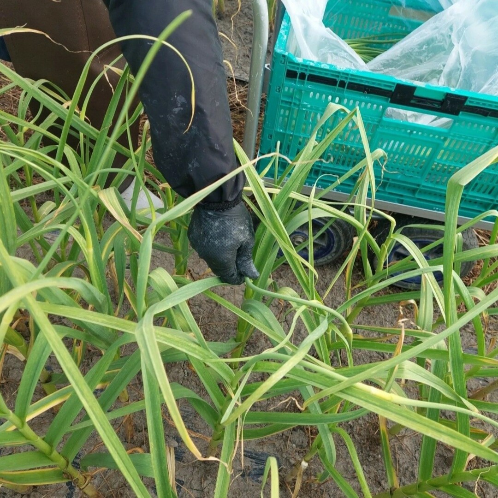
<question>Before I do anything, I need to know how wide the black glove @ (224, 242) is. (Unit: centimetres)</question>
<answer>8.9 cm</answer>
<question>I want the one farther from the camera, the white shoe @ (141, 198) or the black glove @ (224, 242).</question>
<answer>The white shoe</answer>
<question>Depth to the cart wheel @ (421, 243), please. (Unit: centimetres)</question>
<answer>129.4 cm</answer>
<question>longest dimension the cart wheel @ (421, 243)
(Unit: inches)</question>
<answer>8.1 in</answer>
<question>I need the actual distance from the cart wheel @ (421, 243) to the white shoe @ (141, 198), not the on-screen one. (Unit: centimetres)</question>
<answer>60.3 cm</answer>
